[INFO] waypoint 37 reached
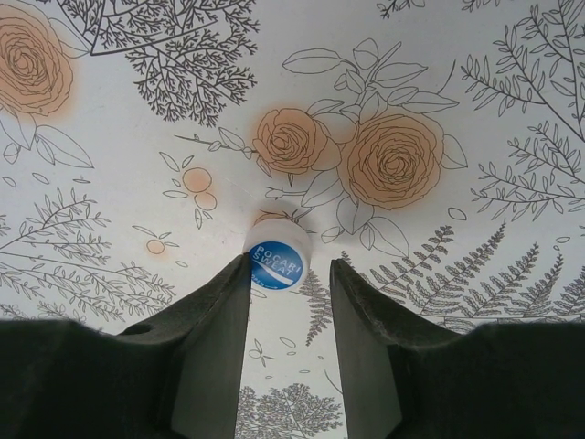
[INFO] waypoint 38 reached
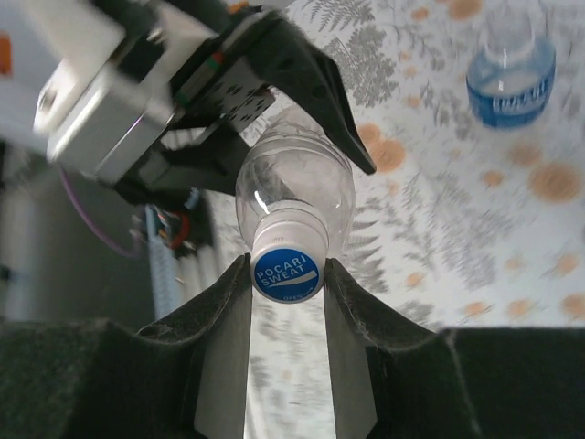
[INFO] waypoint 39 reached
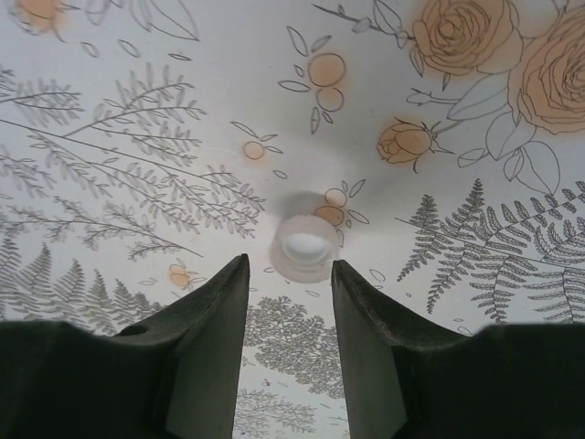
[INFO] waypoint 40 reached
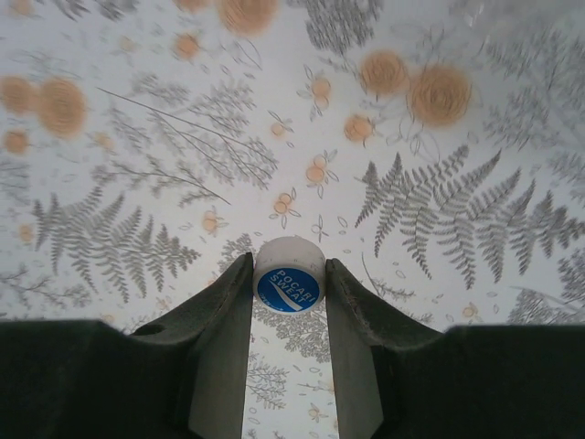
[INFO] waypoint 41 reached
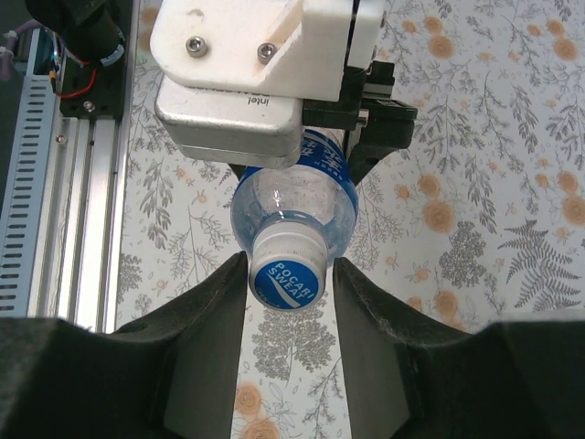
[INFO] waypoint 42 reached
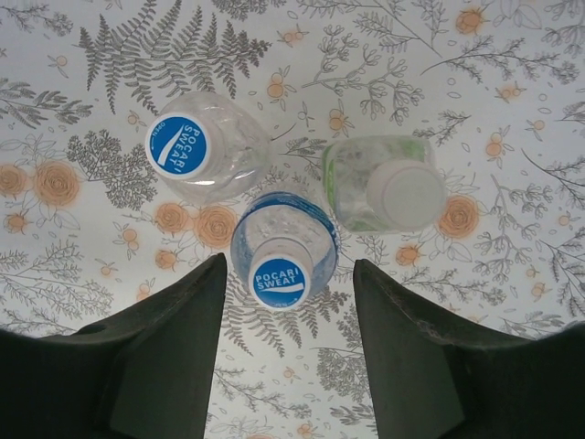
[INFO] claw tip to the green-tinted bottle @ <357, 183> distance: 69 millimeters.
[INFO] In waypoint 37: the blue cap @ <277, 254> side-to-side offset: Left: 5 millimeters.
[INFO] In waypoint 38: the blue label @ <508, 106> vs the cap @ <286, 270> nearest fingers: The cap.
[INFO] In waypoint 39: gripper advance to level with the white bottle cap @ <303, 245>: 17 millimeters.
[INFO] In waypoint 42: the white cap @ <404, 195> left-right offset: Right: 50 millimeters.
